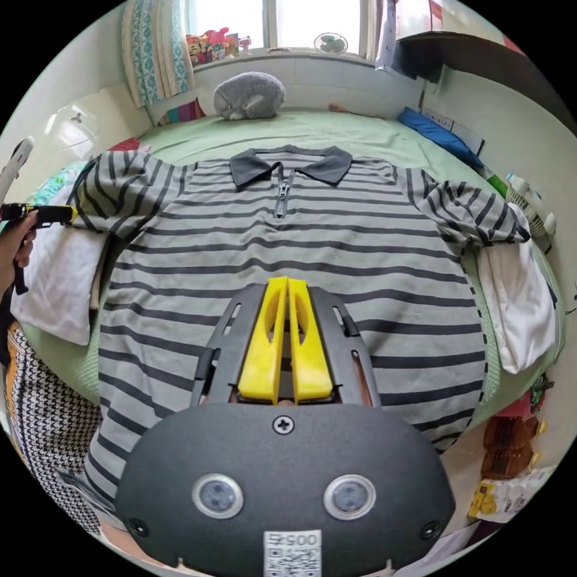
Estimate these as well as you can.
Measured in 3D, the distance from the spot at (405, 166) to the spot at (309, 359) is 0.517 metres.
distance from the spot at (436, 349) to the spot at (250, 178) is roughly 0.377 metres
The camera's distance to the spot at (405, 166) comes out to 0.342 metres.
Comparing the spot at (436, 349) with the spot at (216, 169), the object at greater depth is the spot at (216, 169).
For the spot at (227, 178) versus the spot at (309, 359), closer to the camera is the spot at (309, 359).
